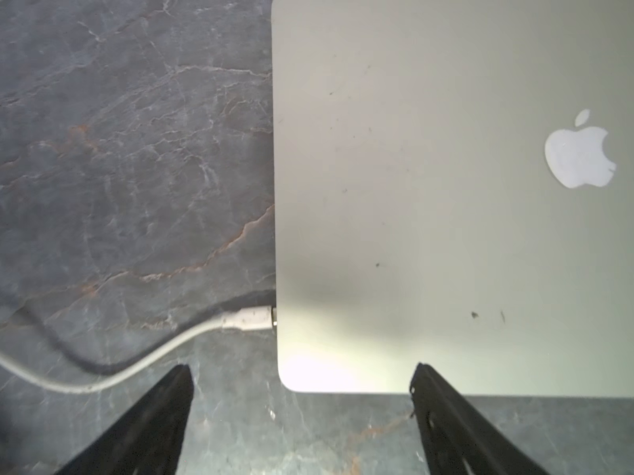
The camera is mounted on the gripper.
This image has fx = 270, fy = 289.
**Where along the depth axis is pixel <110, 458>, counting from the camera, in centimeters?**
That's 5.9 cm.

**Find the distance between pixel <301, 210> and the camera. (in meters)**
Somewhere near 0.146 m.

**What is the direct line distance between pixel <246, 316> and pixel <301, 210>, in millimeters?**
Straight line: 63 mm.

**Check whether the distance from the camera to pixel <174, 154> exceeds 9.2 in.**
no

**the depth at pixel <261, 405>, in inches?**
The camera is 5.7 in from pixel <261, 405>.

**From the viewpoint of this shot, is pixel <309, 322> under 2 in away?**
no

